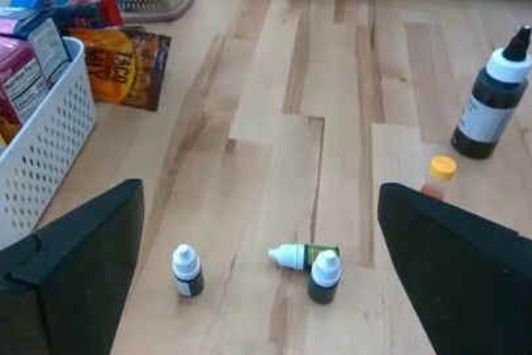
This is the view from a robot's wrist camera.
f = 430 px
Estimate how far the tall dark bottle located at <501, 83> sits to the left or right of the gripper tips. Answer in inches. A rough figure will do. Right: 8 inches.
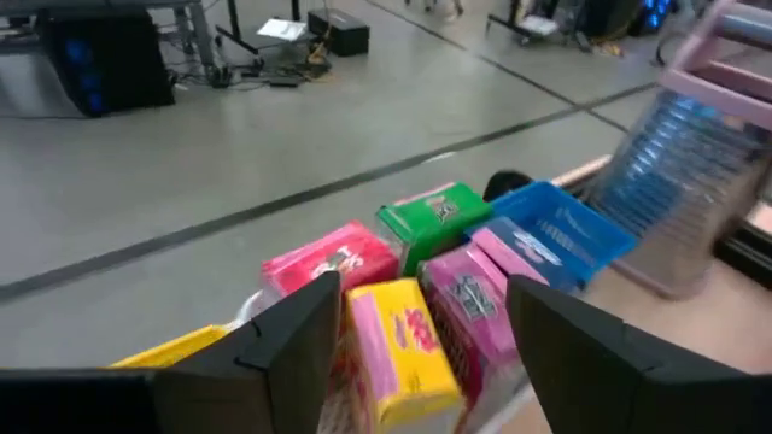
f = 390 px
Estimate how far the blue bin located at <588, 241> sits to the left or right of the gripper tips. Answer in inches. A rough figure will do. Right: 7 inches.
